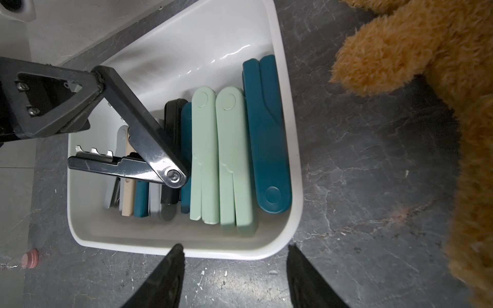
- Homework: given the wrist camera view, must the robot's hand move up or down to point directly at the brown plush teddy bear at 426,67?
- up
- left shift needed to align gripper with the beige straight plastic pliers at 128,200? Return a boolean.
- true
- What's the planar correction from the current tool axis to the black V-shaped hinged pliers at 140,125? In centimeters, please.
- left 10.1 centimetres, then up 3.3 centimetres
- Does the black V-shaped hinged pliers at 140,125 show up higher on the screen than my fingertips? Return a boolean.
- true
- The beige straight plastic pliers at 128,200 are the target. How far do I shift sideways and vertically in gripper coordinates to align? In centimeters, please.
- left 16.5 centimetres, then down 8.6 centimetres
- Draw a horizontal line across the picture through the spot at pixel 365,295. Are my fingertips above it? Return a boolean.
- true
